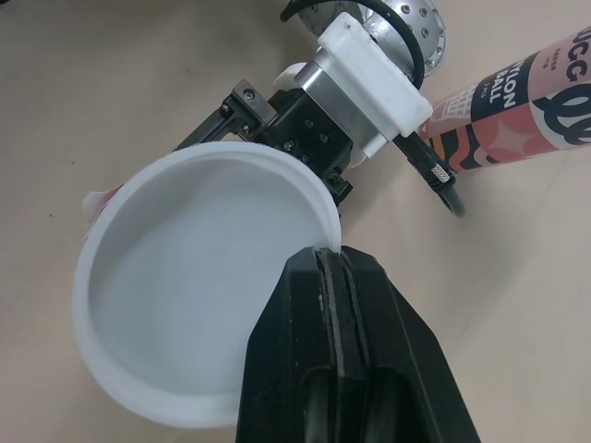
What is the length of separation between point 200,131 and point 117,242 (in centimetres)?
7.2

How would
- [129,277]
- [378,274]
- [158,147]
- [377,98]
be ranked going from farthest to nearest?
[158,147]
[377,98]
[129,277]
[378,274]

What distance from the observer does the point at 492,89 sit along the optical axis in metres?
0.223

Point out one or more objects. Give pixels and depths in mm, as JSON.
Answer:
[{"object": "lid", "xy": [186, 294], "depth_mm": 104}]

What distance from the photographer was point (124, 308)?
95 mm

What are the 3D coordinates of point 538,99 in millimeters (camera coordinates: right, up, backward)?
(133, 69, -196)

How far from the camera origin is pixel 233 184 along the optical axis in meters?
0.101

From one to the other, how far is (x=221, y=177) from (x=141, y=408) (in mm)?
60

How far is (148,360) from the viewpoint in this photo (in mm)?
94

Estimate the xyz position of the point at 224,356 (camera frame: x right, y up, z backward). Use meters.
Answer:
(-0.020, -0.037, -0.100)

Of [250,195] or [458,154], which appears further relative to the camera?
[458,154]

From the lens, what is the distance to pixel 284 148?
15.9 cm

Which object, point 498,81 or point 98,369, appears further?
point 498,81

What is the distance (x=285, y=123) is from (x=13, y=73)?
156 millimetres

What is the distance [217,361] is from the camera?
99 mm

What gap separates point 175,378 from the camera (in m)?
0.094

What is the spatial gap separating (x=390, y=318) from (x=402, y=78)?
3.68 inches

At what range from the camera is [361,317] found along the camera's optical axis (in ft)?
0.213
